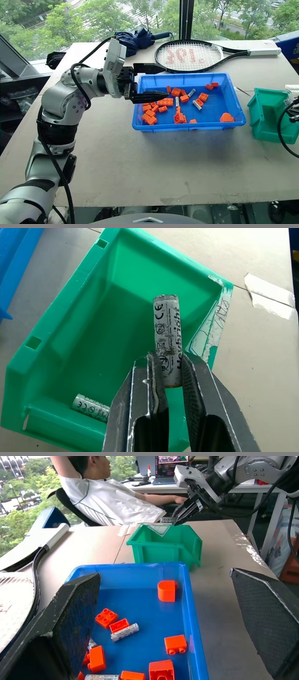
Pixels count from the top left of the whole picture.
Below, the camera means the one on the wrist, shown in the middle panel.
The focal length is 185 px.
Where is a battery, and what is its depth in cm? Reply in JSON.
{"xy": [166, 340], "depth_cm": 9.7}
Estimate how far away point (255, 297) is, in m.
0.30
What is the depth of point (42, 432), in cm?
11.1
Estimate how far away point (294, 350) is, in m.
0.29
